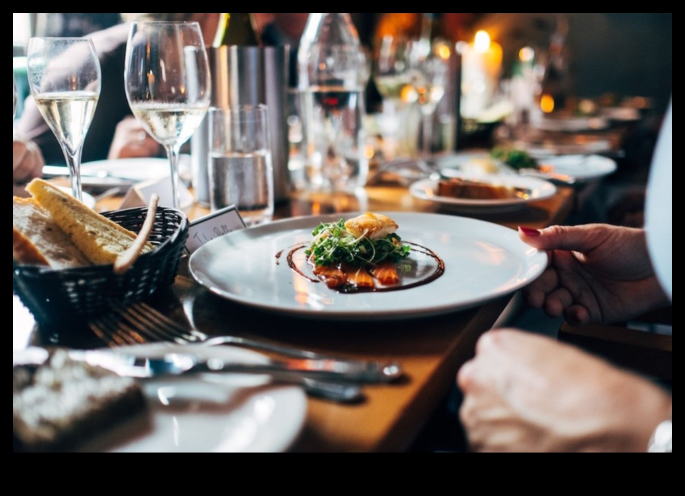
1. longest dimension the white plate @ (295,294)
Give it in cm. Digits only.
29.7
2. The black wicker basket @ (101,279) — depth? Give it in cm. Digits only.
67.0
3. Determine whether the wine glass @ (168,84) or the knife @ (239,367) is larger by longest dimension.
knife
4. Check whether the width of the silver cutlery @ (171,330) is under 4 cm.
yes
